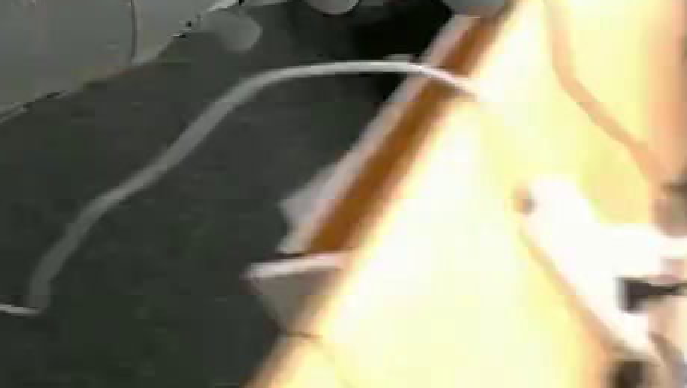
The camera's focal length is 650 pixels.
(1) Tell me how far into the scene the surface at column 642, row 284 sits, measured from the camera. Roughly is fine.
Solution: approximately 581 mm
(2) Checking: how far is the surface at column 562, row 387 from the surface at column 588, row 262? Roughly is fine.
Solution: approximately 108 mm
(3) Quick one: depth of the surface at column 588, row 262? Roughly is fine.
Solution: approximately 541 mm
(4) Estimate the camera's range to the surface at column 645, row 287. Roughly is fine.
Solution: approximately 580 mm
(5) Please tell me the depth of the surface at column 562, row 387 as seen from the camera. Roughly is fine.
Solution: approximately 507 mm
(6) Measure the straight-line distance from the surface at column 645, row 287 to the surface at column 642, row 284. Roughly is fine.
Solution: approximately 4 mm
